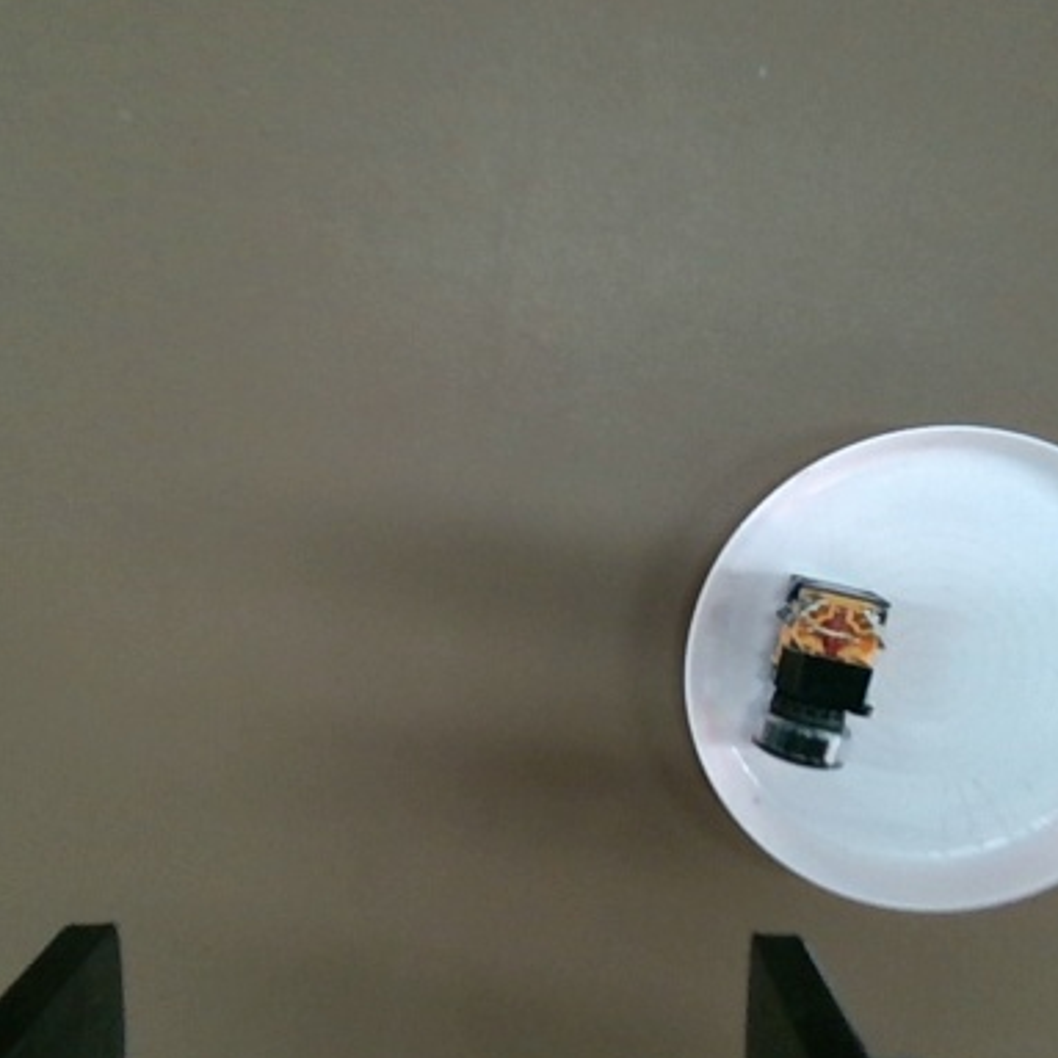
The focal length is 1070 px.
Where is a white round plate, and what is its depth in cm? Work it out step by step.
Pixel: (1026, 730)
Edge pixels: (944, 429), (944, 910)
Size in the image = 910 - 429 = 481 px
Real size ~ 18.5 cm
Depth = focal length * real size / size in the image = 1070 * 18.5 / 481 = 41.2 cm
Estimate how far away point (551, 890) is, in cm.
44.1
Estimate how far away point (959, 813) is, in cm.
41.3
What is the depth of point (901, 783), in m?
0.414
